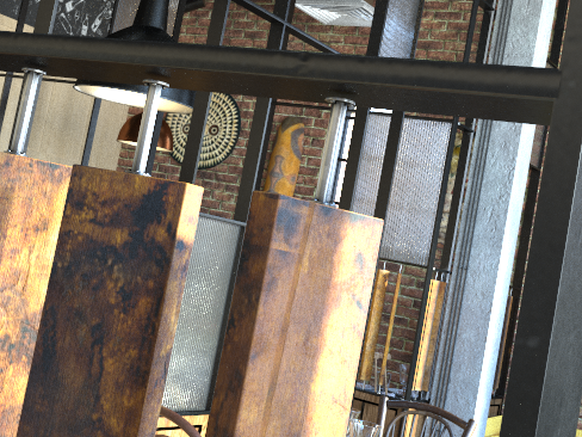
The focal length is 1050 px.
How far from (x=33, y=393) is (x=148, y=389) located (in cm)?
6

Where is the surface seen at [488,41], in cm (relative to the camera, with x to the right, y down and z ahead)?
(93, -84, 505)

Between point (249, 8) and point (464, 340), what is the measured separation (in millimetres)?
2266

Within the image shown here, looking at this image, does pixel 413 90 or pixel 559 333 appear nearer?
pixel 559 333

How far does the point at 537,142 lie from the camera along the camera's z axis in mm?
5980

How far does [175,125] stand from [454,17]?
7.07 ft

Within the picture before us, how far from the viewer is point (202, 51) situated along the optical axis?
0.41 metres

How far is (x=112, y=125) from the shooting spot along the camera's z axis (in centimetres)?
779

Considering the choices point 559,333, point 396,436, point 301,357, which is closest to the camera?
point 559,333

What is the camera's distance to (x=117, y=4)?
5.82 metres

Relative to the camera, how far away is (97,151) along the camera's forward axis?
7.68 metres

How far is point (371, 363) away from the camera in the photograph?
16.1 ft

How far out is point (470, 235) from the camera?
4.99 m

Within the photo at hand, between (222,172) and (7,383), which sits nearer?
(7,383)

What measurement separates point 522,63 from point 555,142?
478 centimetres

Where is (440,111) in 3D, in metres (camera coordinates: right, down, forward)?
(0.06, -0.04, 0.40)

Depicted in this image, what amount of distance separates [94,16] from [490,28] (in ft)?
11.1

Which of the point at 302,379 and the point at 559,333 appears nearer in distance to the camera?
the point at 559,333

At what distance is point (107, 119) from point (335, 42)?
182cm

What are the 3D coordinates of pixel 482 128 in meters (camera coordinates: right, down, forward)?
(0.88, -0.42, 5.01)

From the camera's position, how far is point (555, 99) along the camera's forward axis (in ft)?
1.13

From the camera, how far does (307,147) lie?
716 cm

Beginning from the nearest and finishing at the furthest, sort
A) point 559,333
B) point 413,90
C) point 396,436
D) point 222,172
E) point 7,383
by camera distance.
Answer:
point 559,333, point 413,90, point 7,383, point 396,436, point 222,172
